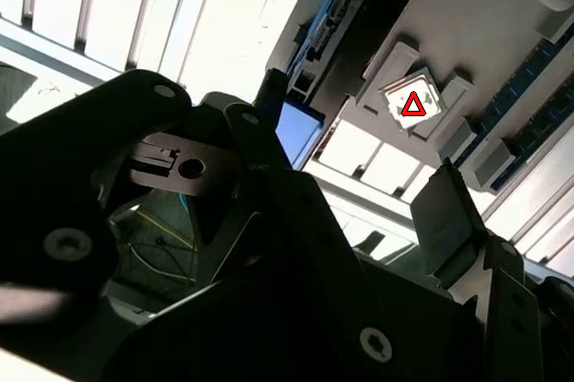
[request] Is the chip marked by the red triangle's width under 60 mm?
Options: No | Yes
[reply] Yes
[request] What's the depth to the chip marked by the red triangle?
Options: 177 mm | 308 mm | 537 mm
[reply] 308 mm
